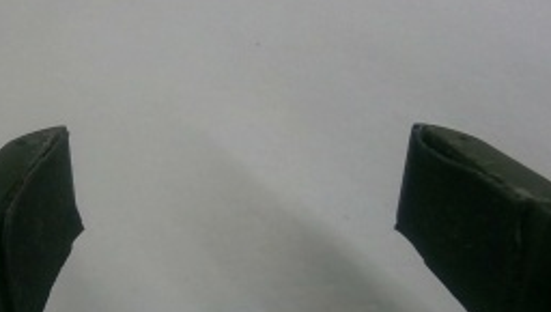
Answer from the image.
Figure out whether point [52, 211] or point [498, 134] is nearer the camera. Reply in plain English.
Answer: The nearer to the camera, of point [498, 134] and point [52, 211], is point [52, 211].
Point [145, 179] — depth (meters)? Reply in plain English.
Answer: Point [145, 179] lies at roughly 0.153 metres from the camera.
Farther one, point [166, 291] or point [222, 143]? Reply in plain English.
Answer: Of point [166, 291] and point [222, 143], the one with the larger depth is point [222, 143].
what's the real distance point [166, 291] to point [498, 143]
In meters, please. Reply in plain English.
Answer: Going straight from point [166, 291] to point [498, 143] covers 0.108 metres.
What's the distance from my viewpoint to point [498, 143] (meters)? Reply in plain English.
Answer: In this image, the depth of point [498, 143] is roughly 0.151 metres.
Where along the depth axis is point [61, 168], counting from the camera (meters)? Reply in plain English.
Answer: The depth of point [61, 168] is 0.088 metres.
